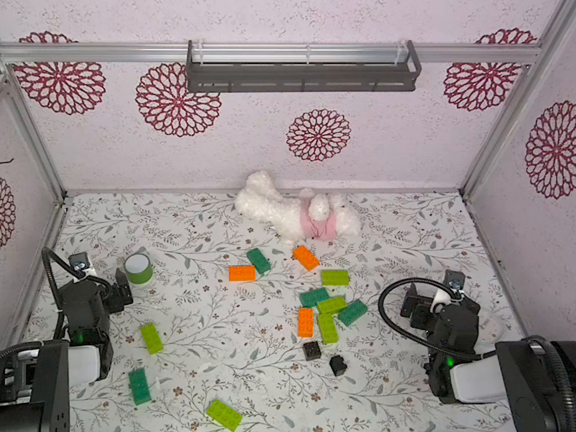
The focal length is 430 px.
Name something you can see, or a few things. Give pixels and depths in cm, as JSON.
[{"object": "white pink plush toy", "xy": [305, 215], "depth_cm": 104.7}]
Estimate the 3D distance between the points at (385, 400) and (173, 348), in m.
0.451
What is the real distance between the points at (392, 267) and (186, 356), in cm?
54.8
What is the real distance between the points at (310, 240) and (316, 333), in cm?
26.7
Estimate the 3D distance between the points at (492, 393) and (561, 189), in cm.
57.4
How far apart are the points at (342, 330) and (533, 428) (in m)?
0.501
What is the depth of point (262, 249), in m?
1.107
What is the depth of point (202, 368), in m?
0.909
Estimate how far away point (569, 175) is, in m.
0.908
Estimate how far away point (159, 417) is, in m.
0.850
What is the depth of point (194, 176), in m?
1.251
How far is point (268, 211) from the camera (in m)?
1.055
